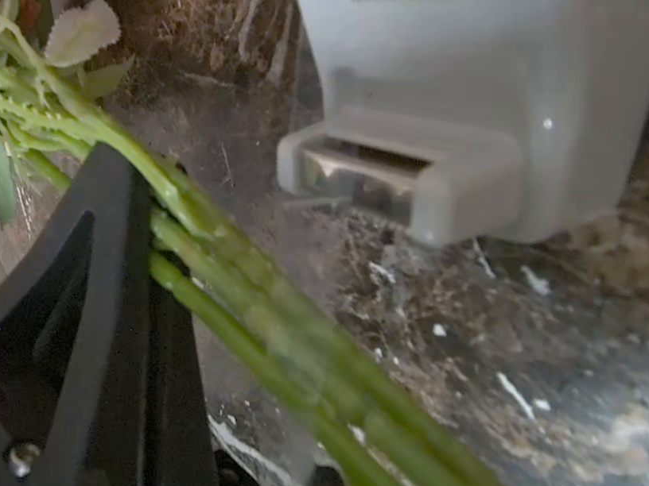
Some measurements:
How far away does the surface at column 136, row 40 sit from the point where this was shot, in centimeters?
Roughly 21.3 centimeters.
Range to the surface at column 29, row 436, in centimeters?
Roughly 10.8 centimeters.
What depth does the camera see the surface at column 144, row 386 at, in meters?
Roughly 0.109 meters.
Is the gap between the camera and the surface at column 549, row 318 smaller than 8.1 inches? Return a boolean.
True
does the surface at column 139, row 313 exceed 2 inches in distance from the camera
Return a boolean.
True
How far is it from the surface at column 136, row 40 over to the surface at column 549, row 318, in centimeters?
Roughly 18.0 centimeters.
